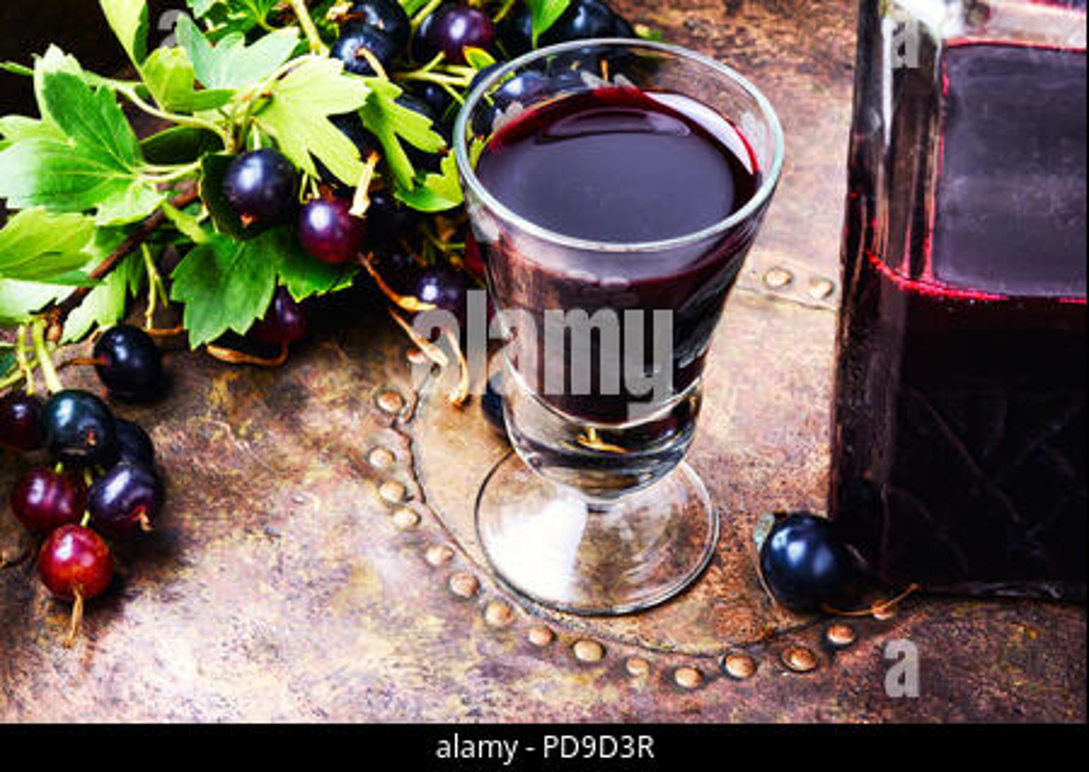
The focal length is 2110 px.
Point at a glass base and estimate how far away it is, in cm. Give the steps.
Location: (596, 540)
Endpoints: (477, 533), (715, 548)
Apparent size = sqrt((715 - 477)**2 + (548 - 533)**2) = 238 px
Real size ~ 4.2 cm
Distance from the camera = focal length * real size / apparent size = 2110 * 4.2 / 238 = 37.2 cm
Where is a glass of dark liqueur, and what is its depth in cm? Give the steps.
Location: (611, 303)
Endpoints: (591, 613), (625, 42)
Apparent size = sqrt((625 - 591)**2 + (613 - 42)**2) = 572 px
Real size ~ 9.2 cm
Distance from the camera = focal length * real size / apparent size = 2110 * 9.2 / 572 = 33.9 cm
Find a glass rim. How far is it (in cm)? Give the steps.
Location: (620, 245)
Endpoints: (456, 141), (782, 158)
Apparent size = sqrt((782 - 456)**2 + (158 - 141)**2) = 326 px
Real size ~ 5.0 cm
Distance from the camera = focal length * real size / apparent size = 2110 * 5.0 / 326 = 32.4 cm
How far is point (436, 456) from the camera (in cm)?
38.1
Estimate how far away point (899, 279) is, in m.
0.321
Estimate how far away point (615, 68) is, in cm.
35.4
